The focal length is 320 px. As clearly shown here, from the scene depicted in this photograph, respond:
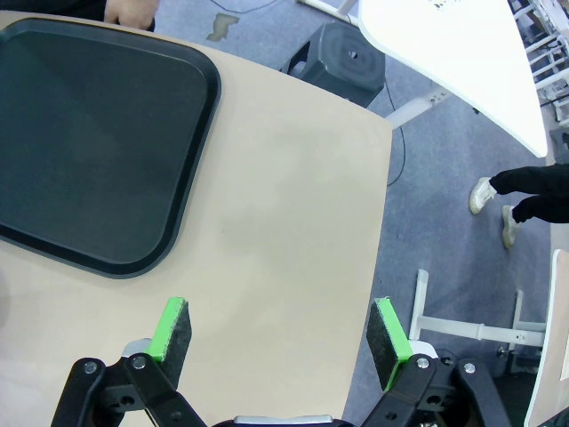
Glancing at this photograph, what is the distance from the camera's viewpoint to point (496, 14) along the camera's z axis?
65.8cm

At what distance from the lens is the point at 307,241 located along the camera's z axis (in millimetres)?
362

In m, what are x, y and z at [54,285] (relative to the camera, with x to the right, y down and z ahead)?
(-0.236, 0.066, 0.265)

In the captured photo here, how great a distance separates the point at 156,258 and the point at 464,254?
5.470ft

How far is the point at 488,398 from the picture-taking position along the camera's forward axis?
0.078 metres

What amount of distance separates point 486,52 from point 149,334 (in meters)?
0.844

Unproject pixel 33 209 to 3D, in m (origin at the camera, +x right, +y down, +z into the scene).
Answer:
(-0.264, -0.011, 0.262)

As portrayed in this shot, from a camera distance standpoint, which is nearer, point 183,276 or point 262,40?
point 183,276

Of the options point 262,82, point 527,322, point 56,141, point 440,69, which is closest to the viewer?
point 56,141

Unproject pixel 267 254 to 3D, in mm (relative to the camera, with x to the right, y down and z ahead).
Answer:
(-20, 37, 345)

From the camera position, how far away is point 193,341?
306 mm

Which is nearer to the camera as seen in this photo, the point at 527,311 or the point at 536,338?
the point at 536,338

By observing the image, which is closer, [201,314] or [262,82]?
[201,314]

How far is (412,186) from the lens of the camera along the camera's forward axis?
1.474m

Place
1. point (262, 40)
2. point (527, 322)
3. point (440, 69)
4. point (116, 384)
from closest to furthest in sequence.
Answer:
point (116, 384) < point (440, 69) < point (262, 40) < point (527, 322)

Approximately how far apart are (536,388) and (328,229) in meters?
0.951

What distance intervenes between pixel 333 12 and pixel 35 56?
164.8 centimetres

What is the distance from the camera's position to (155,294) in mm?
300

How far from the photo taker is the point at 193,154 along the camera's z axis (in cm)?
32.4

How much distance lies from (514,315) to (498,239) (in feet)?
1.775

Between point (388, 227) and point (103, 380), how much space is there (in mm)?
1413

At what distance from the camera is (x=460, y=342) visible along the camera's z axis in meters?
1.449

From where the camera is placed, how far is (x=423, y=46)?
1.609 ft
